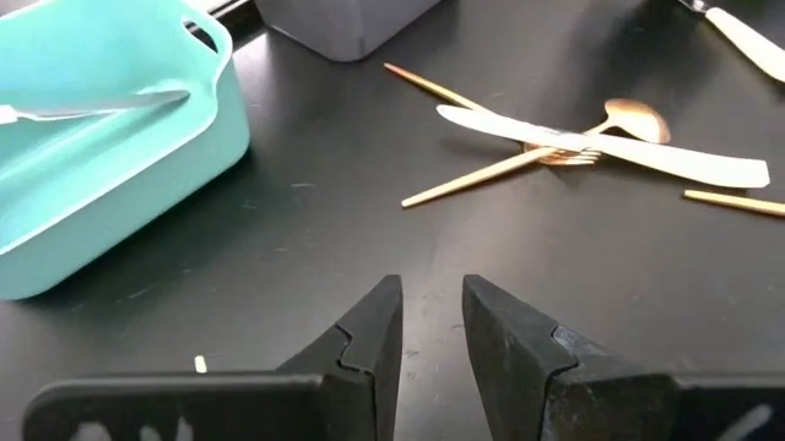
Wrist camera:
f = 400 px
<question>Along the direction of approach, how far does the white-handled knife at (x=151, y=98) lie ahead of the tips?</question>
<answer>Estimated 21.5 cm.</answer>
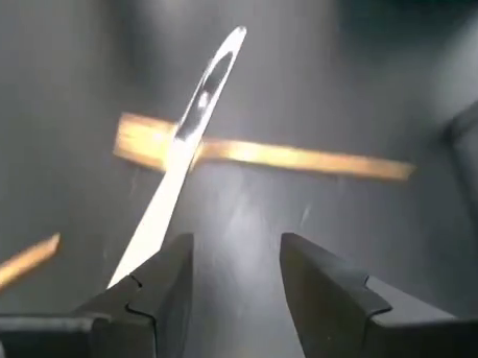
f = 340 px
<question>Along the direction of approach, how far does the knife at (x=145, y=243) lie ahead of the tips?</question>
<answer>Estimated 7.3 cm.</answer>
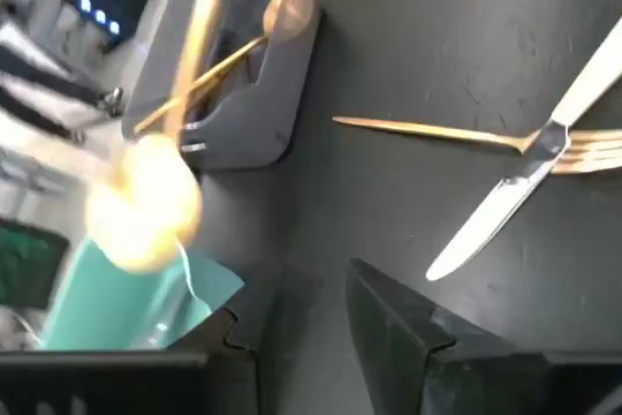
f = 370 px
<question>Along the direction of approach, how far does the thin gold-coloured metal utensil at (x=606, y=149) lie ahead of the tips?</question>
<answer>Estimated 8.6 cm.</answer>
